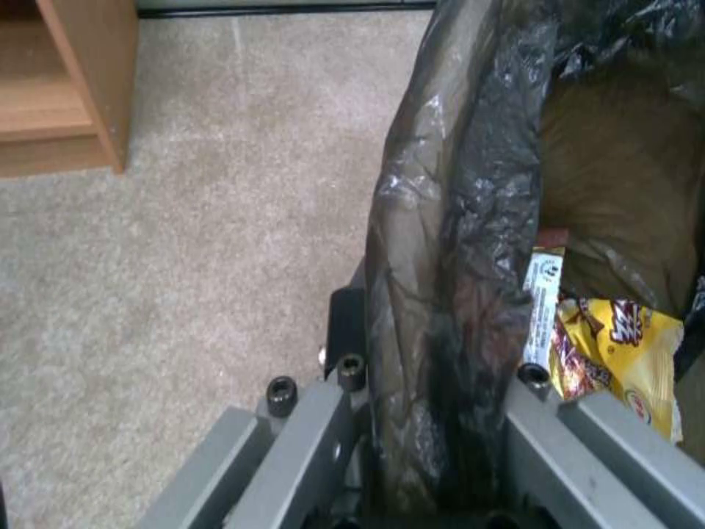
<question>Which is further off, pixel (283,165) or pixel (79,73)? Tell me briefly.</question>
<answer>Pixel (283,165) is further away.</answer>
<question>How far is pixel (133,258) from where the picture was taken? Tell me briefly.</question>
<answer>The depth is 50.8 cm.</answer>
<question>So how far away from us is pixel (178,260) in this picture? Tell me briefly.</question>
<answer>51.5 cm from the camera.</answer>
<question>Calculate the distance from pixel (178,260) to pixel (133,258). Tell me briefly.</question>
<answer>Just about 6.2 cm.</answer>
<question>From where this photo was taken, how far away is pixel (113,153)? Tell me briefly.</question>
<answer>Around 54.4 cm.</answer>
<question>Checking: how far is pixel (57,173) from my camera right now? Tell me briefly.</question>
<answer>The camera is 55.5 cm from pixel (57,173).</answer>
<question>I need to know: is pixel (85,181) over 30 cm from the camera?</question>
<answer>yes</answer>
